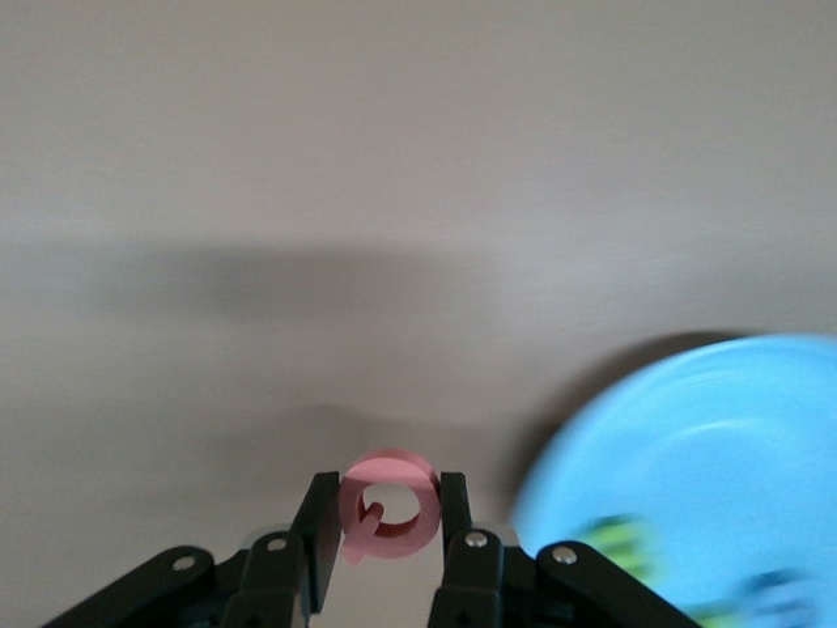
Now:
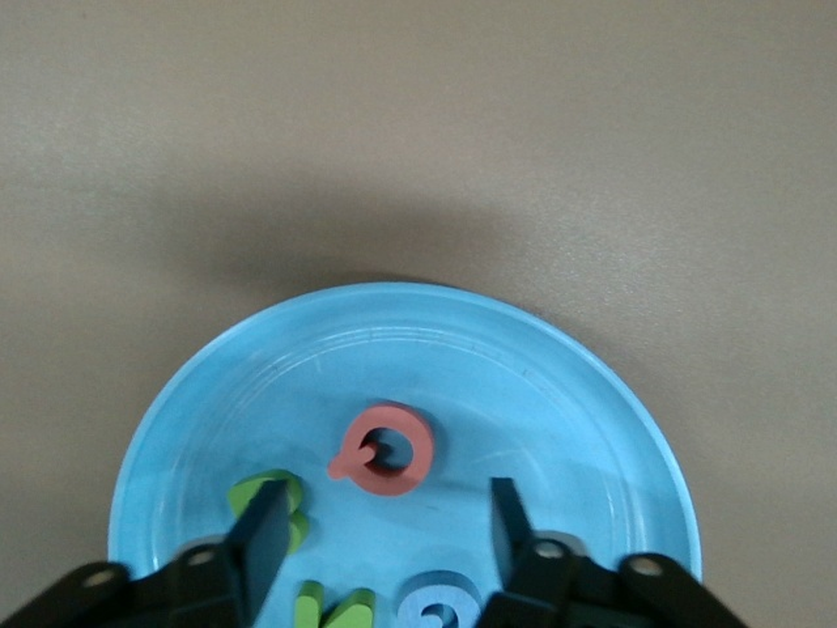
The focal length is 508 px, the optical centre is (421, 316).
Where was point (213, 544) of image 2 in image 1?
on the gripper
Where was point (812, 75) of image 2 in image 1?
out of view
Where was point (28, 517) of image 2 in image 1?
[391, 607]
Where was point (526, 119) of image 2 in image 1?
[762, 190]
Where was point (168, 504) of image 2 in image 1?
hidden
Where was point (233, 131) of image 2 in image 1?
[526, 245]
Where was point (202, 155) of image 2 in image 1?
[502, 269]
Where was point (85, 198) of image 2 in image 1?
[406, 323]
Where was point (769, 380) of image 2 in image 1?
out of view
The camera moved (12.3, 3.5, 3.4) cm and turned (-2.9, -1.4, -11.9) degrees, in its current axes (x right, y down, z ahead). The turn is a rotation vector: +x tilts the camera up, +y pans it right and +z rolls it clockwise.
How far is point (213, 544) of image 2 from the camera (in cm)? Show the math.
Match in image 1: it moves with the camera, so can't triangulate
Depth ≈ 11.6 cm
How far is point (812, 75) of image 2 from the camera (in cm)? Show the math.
Match in image 1: out of view, so can't triangulate
Depth ≈ 16.6 cm
